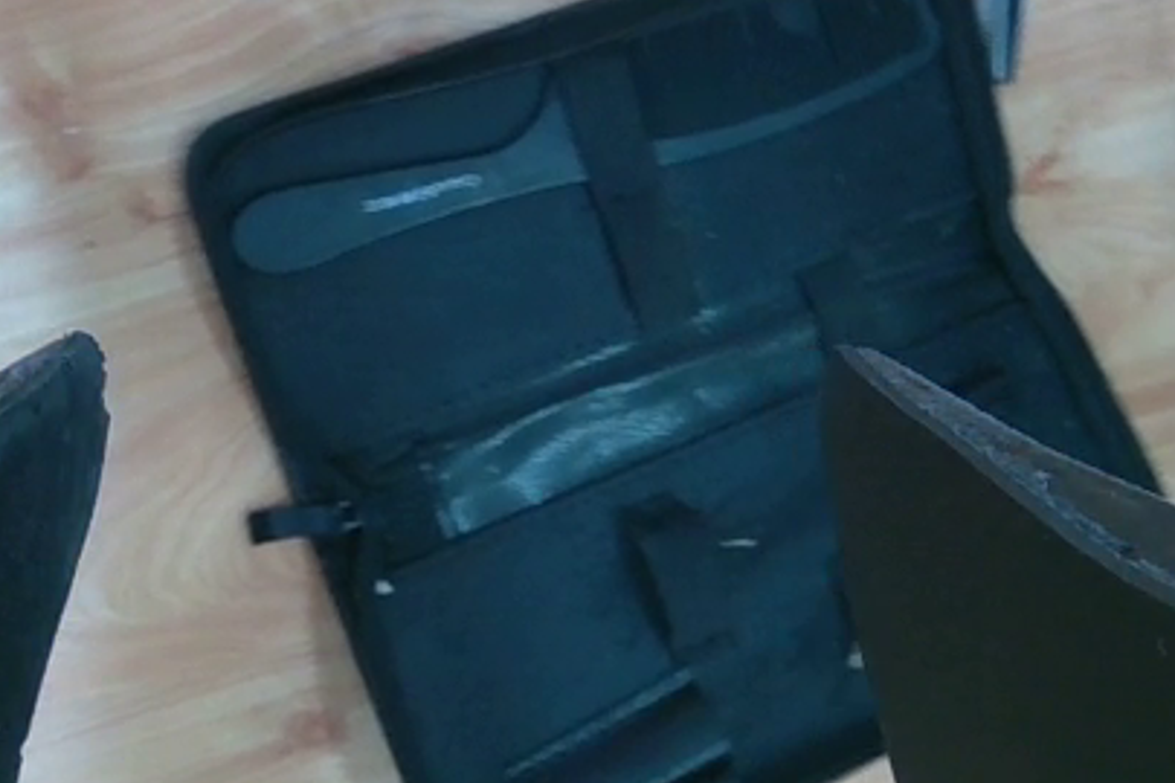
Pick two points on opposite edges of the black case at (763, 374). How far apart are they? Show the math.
Physical span ~ 21.8 cm
Endpoints: (316, 546), (1037, 270)
Span in pixels = sqrt((1037 - 316)**2 + (546 - 270)**2) = 772 px
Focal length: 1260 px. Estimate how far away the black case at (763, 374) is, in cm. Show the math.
Distance from the camera = focal length * physical span / span in pixels = 1260 * 21.8 / 772 = 35.6 cm
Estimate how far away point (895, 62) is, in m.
0.352
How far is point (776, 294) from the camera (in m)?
0.347
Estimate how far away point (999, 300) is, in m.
0.363
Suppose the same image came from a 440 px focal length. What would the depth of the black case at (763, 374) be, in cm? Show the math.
Distance from the camera = focal length * physical span / span in pixels = 440 * 21.8 / 772 = 12.4 cm
